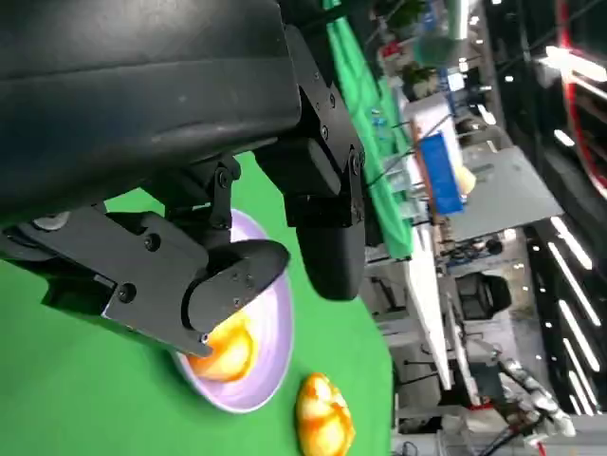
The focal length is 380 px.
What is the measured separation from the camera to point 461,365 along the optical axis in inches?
88.78

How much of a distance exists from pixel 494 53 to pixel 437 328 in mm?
4852

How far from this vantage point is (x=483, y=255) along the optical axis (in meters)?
4.51

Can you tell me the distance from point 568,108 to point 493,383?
419.4 centimetres

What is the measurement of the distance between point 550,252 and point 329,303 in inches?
187.47

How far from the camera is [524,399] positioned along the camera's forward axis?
2.22m

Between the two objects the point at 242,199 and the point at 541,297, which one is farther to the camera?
the point at 541,297

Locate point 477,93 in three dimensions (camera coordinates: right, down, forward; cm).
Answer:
(232.8, -188.0, 511.7)

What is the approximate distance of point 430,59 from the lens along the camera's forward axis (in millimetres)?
1408

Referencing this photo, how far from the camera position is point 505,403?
7.520 feet

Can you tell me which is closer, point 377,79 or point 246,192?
point 246,192

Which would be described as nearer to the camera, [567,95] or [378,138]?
[378,138]

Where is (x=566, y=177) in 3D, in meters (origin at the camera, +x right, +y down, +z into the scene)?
(3.348, -0.680, 4.798)

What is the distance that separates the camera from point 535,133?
5017mm

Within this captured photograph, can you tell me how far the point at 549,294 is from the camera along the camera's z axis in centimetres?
446.0

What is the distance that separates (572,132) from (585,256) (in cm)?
169.8

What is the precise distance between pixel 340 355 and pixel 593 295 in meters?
4.88

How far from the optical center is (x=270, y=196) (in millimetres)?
551

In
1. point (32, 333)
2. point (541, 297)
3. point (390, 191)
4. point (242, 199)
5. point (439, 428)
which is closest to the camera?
point (32, 333)

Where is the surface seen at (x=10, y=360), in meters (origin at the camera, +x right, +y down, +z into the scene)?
(-0.161, 0.071, 0.200)

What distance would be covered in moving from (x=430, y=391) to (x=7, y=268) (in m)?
3.64

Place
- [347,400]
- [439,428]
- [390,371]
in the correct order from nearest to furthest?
[347,400] → [390,371] → [439,428]

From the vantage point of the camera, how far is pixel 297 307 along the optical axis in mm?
527
